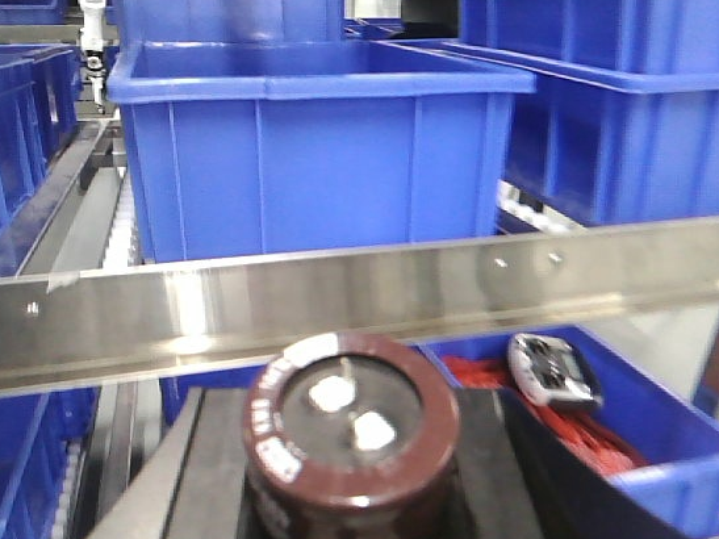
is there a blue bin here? yes
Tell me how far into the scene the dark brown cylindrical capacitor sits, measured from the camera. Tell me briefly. Roughly 9.1 cm.
